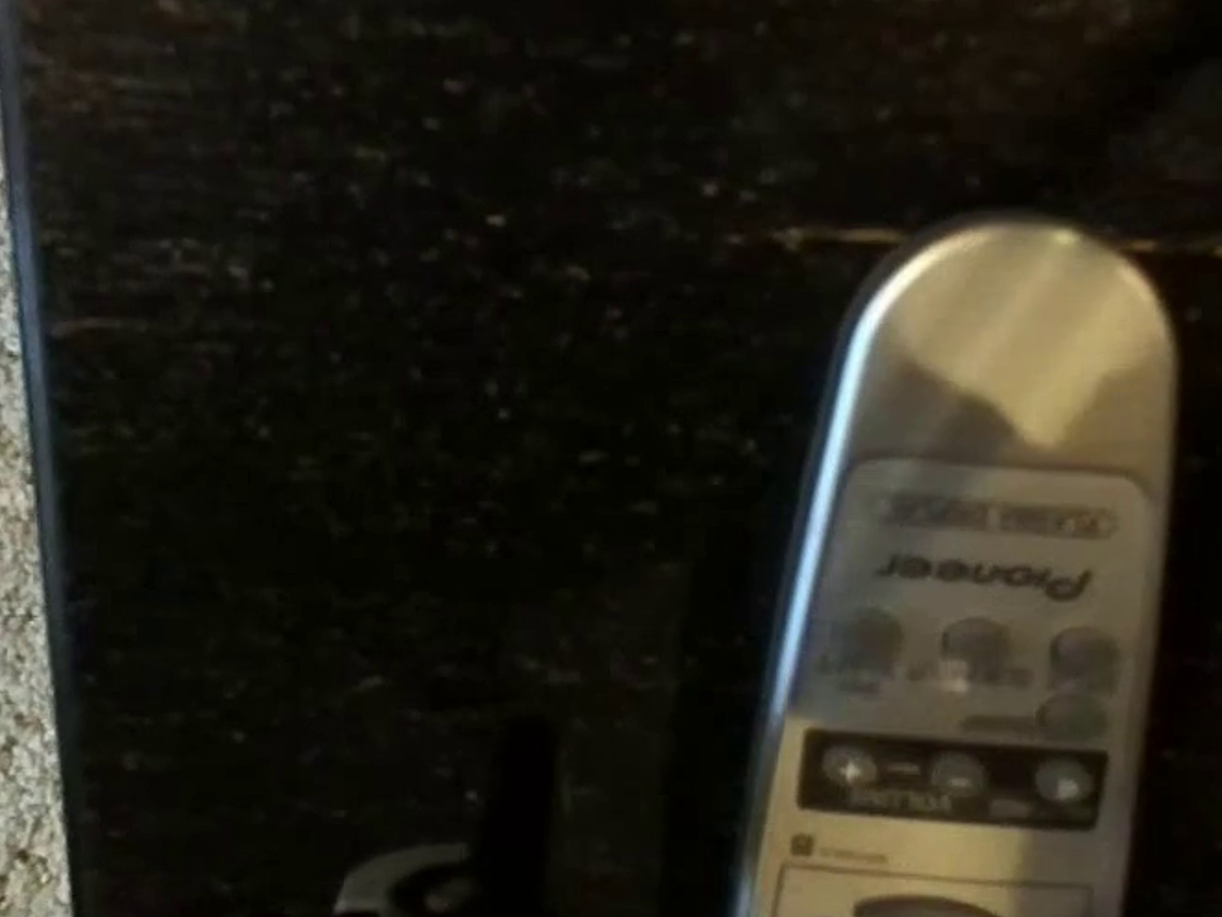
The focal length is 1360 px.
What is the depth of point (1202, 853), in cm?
18.5
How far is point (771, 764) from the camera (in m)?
0.16
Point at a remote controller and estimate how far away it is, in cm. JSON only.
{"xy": [956, 710], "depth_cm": 15.5}
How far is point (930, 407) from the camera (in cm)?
14.6
